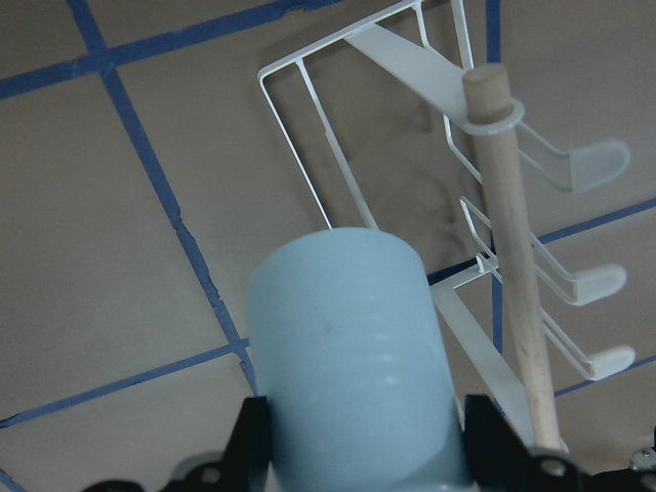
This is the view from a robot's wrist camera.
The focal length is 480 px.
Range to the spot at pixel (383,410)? approx. 14.2 cm
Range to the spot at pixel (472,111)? approx. 15.2 cm
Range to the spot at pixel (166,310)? approx. 36.8 cm
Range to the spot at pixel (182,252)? approx. 34.5 cm
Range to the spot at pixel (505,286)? approx. 20.0 cm
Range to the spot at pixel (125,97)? approx. 28.2 cm
